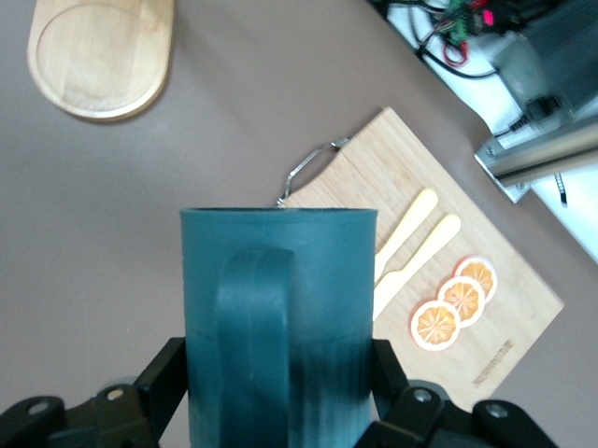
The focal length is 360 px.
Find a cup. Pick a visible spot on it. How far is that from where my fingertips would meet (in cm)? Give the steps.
Where the fingertips would meet: pixel (279, 364), depth ≈ 16.4 cm
Cup: pixel (278, 279), depth ≈ 9.7 cm
Forward = object depth - fingertip depth = 9.7 - 16.4 = -6.7 cm
Right of the fingertips ≈ 0.4 cm
Down from the fingertips ≈ -4.8 cm
Distance = sqrt(forward^2 + right^2 + down^2) = sqrt((-6.7)^2 + 0.4^2 + (-4.8)^2) = 8.3 cm
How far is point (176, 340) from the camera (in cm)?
15.0
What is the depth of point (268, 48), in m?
0.424
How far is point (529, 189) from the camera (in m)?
0.468
